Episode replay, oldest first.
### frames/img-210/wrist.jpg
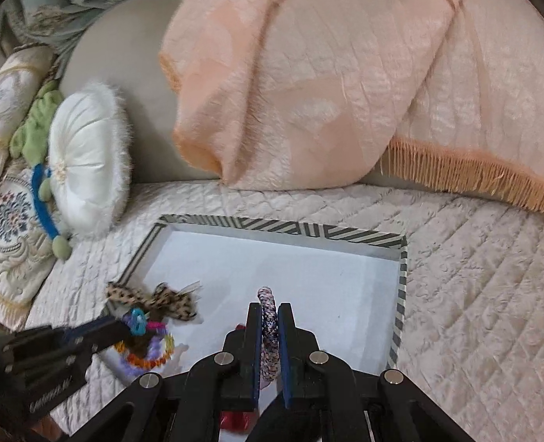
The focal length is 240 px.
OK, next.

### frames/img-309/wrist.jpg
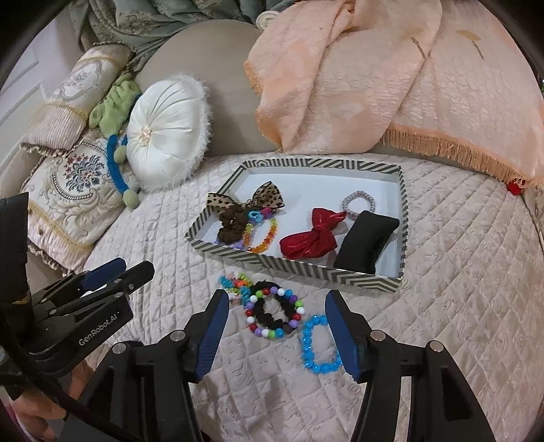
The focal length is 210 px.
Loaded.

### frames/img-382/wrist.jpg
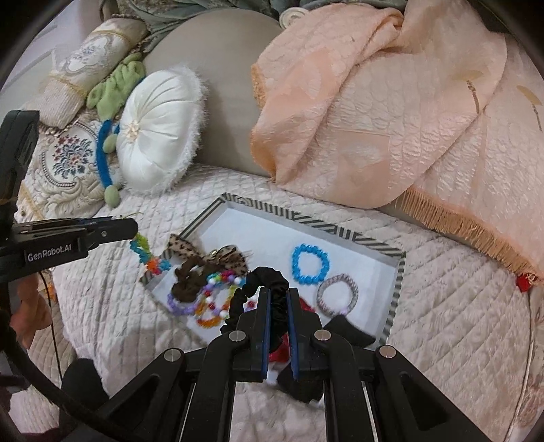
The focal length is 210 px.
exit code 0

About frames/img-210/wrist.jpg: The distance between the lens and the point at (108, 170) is 38.7 cm.
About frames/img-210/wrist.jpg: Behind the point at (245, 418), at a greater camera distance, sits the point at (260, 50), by 11.3 cm.
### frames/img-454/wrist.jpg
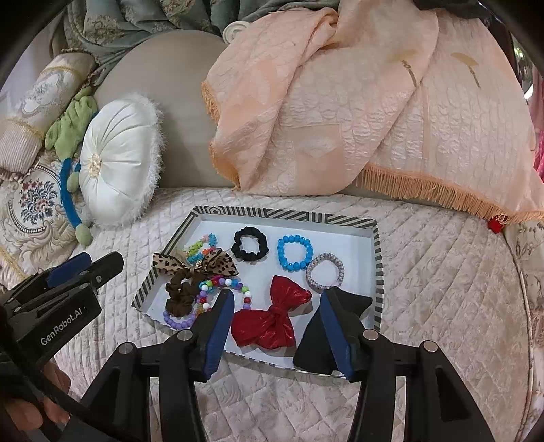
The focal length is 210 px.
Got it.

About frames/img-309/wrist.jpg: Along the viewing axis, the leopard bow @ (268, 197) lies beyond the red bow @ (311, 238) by 6.9 cm.
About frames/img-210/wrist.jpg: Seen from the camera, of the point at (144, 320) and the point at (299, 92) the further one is the point at (299, 92).
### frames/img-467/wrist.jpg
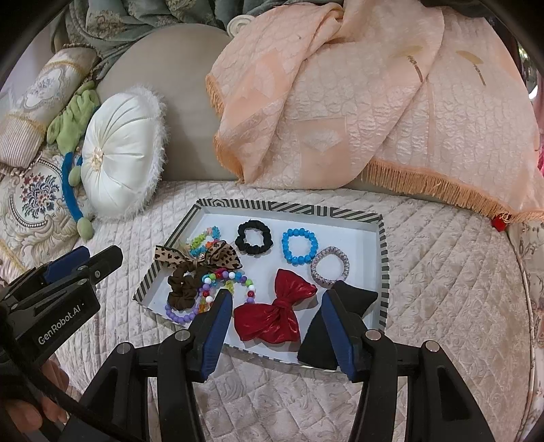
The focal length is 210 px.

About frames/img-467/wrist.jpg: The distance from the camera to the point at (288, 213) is 34.5 cm.
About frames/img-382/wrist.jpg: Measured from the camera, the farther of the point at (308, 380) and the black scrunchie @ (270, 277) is the black scrunchie @ (270, 277).
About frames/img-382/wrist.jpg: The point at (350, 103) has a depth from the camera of 27.1 cm.
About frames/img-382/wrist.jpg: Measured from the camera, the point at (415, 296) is 24.1 cm away.
